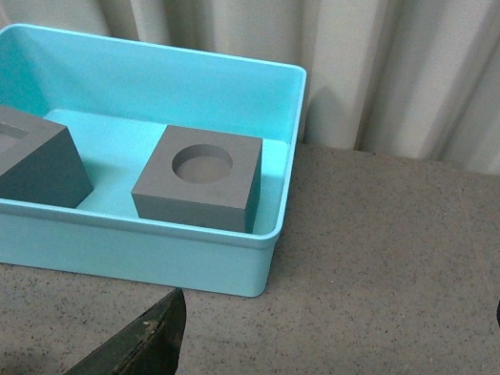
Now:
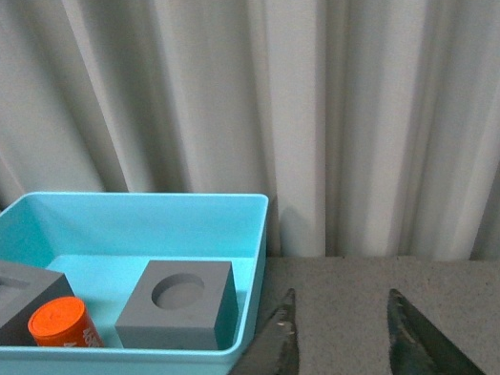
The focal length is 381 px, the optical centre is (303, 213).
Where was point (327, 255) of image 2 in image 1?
[356, 149]
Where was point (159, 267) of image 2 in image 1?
[180, 135]
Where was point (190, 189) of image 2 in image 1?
[214, 51]
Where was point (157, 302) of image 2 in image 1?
[178, 174]
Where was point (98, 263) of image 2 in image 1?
[101, 124]
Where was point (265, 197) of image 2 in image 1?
[303, 71]
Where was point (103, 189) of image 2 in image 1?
[109, 34]
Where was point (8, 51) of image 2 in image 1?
out of view
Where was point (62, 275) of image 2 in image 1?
[65, 128]
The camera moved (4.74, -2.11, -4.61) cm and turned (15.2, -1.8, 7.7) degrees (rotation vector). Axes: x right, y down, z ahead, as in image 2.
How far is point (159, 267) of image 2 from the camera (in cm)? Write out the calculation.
In image 1: (180, 135)
Lens distortion: small
Corrected for the turn = (180, 135) rotated by (-15.2, 1.8, -7.7) degrees = (192, 253)
Shift in x = 192 - 159 = 33 px
Pixels from centre = 192 - 303 = -111 px
Depth = (focal length × move right - pixels from centre × move ahead) / shift = (381 × 4.74 - (-111) × (-4.61)) / 33 = (1805.94 - 511.71) / 33 = 1294.23 / 33 = 39.2 cm
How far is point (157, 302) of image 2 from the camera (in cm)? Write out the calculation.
In image 1: (178, 174)
Lens distortion: small
Corrected for the turn = (178, 174) rotated by (-15.2, 1.8, -7.7) degrees = (192, 292)
Shift in x = 192 - 157 = 35 px
Pixels from centre = 192 - 303 = -111 px
Depth = (focal length × move right - pixels from centre × move ahead) / shift = (381 × 4.74 - (-111) × (-4.61)) / 35 = (1805.94 - 511.71) / 35 = 1294.23 / 35 = 37.0 cm
